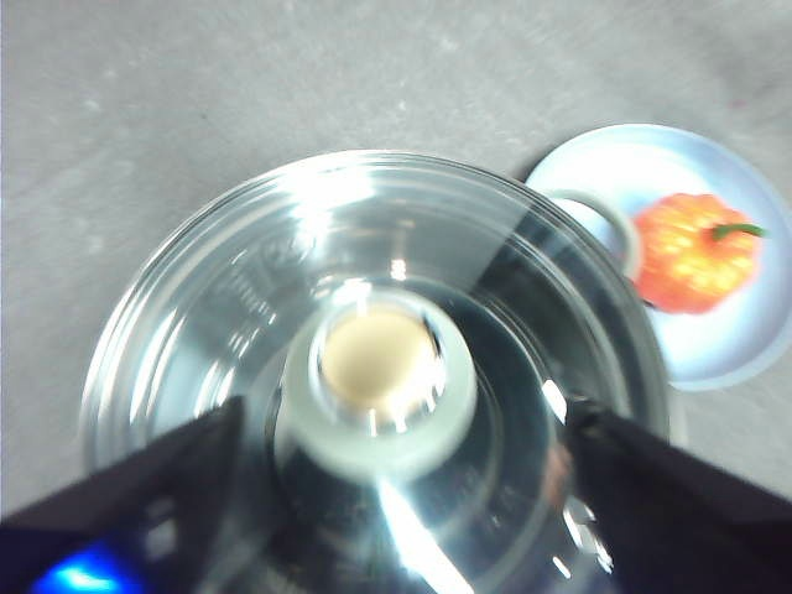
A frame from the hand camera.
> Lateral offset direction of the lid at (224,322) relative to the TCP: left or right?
left
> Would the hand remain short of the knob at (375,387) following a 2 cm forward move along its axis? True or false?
true
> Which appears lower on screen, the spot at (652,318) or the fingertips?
the fingertips
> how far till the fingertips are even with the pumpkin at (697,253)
approx. 8.7 in
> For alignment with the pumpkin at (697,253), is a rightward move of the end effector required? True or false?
true
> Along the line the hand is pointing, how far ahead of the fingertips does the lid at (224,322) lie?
approx. 6.0 in
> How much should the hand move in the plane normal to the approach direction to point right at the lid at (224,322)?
left by 3.7 in and down by 1.7 in
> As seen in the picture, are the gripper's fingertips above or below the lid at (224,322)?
below
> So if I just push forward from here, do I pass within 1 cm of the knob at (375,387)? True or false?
false
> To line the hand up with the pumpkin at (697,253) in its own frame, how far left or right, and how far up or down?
right by 7.1 in and down by 1.0 in
